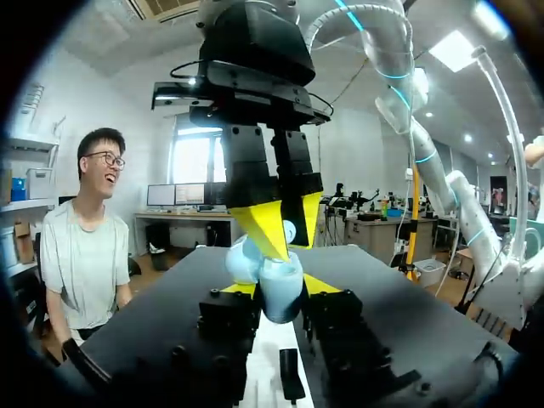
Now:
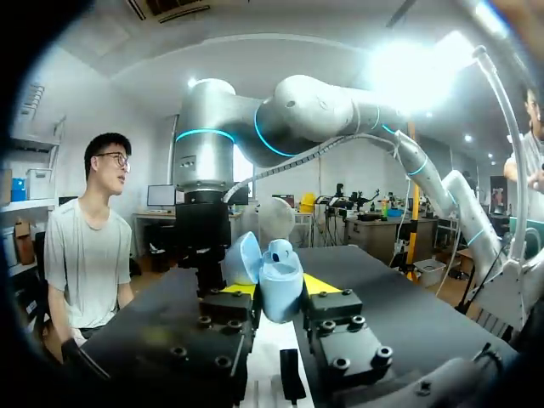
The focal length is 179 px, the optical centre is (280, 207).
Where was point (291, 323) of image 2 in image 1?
[290, 323]
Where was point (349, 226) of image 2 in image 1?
[349, 226]
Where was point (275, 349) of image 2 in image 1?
[275, 349]
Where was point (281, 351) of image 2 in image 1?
[281, 351]
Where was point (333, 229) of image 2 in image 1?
[333, 229]
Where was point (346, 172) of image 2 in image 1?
[346, 172]
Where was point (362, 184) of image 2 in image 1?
[362, 183]
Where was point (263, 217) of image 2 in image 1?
hidden
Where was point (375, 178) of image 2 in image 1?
[375, 178]
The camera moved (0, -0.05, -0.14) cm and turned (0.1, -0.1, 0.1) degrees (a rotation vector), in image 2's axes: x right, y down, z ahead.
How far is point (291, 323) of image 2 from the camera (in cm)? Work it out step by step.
In image 1: (290, 323)
Lens distortion: too large to triangulate
Depth by eye ~ 25.4 cm
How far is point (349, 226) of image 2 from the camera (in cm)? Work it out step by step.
In image 1: (349, 226)
Lens distortion: small
With the camera's turn undone = (349, 226) rotated by (-0.1, 0.1, -0.1) degrees = (349, 226)
Disparity in x = 349 - 349 = 0 px, too small to triangulate
Depth by eye ~ 175.9 cm
